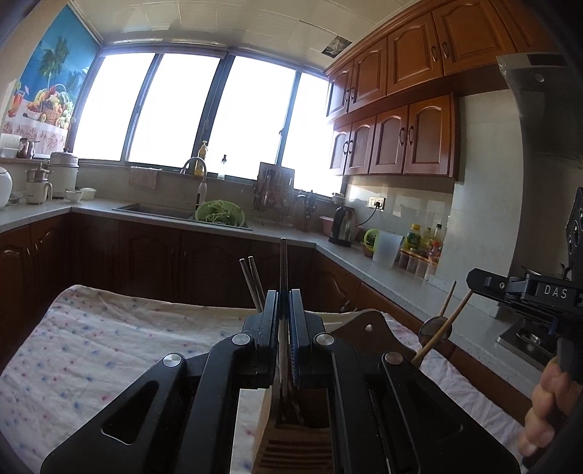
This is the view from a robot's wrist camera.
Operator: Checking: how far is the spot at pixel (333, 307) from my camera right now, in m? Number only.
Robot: 0.951
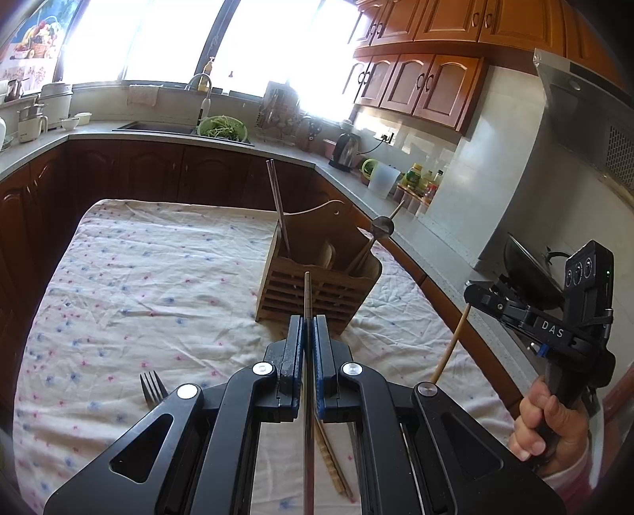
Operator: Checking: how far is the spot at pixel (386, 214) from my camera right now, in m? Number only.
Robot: 0.894
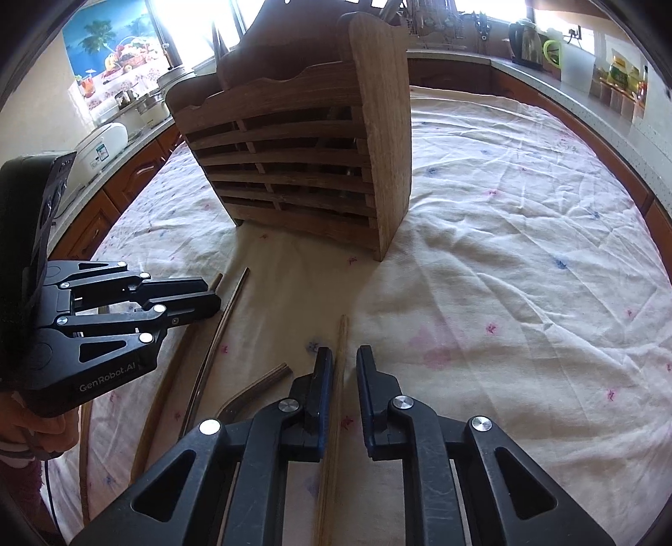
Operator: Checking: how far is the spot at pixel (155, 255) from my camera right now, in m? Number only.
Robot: 0.219
